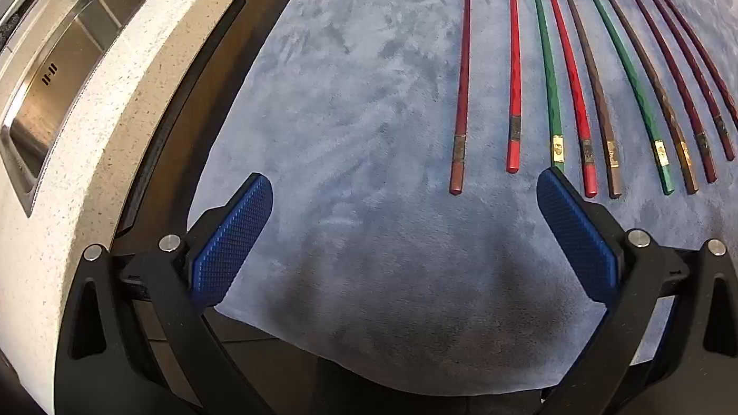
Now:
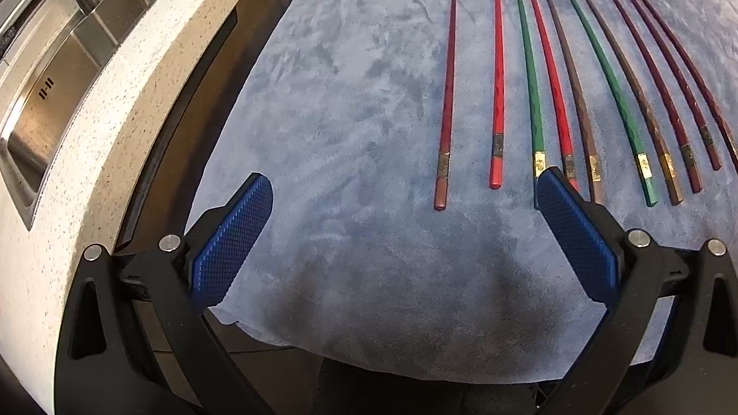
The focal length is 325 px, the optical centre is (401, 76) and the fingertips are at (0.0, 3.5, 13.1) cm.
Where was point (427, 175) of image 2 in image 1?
[442, 158]
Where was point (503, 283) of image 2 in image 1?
[520, 270]
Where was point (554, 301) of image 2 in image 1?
[571, 290]
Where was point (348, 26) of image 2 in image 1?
[359, 6]
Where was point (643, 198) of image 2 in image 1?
[660, 185]
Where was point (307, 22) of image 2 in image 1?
[317, 2]
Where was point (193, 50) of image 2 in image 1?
[199, 30]
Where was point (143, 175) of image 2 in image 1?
[145, 158]
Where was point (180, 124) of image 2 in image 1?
[185, 106]
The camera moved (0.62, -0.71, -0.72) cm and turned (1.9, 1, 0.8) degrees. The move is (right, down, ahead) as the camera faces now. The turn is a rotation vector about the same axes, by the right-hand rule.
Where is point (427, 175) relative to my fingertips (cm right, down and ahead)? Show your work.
Same point in image 1: (442, 158)
Lens distortion: small
With the camera's turn undone = (442, 158) rotated by (-1.9, -1, -0.8) degrees = (438, 169)
Parallax in x = 438 - 427 = 11 px
Pixels from centre = 438 - 401 = 37 px
Depth = (focal length * move right - pixels from centre * move ahead) / parallax = (325 * 0.62 - 37 * (-0.72)) / 11 = (201.5 - (-26.64)) / 11 = 228.14 / 11 = 20.7 cm
Right of the camera ≈ 1.7 cm
Down from the camera ≈ 6.6 cm
From the fingertips = (right, down, depth) - fingertips = (1.7, 6.6, 20.7) - (0.0, 3.5, 13.1) = (1.7, 3.1, 7.6) cm
If I closed now, would that point be between the fingertips? no
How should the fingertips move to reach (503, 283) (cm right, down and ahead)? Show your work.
Same point in image 1: (520, 270)
Lens distortion: too large to triangulate
Depth by eye ≈ 15.5 cm
Right of the camera ≈ 6.0 cm
Down from the camera ≈ 12.1 cm
From the fingertips = (right, down, depth) - fingertips = (6.0, 12.1, 15.5) - (0.0, 3.5, 13.1) = (6.0, 8.6, 2.4) cm
If I closed now, would that point be between the fingertips? no
